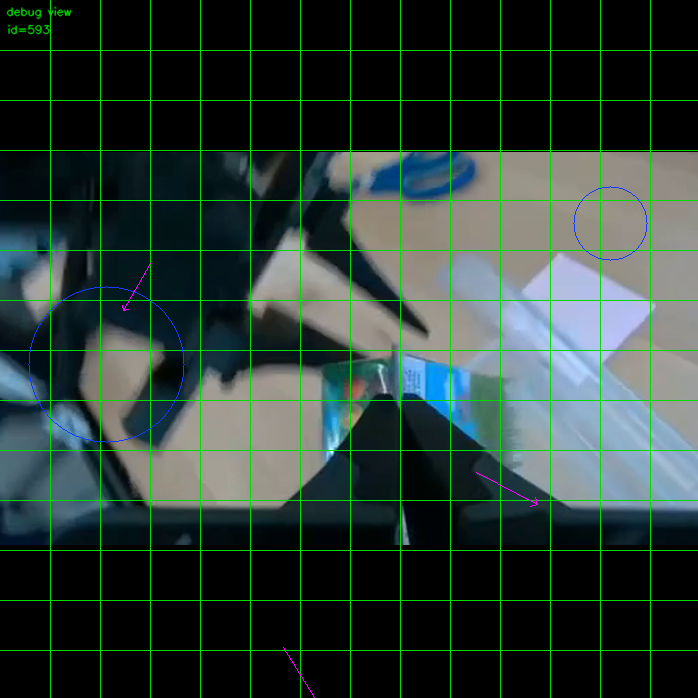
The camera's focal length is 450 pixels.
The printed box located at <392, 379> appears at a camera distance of 11.9 centimetres.
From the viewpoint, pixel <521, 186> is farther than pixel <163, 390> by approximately 19.2 centimetres.
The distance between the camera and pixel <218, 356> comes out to 18.8 centimetres.
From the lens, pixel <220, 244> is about 12.7 centimetres away.
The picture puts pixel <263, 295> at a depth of 43.9 centimetres.
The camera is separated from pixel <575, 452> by 27.9 centimetres.
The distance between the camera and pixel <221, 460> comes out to 37.4 centimetres.
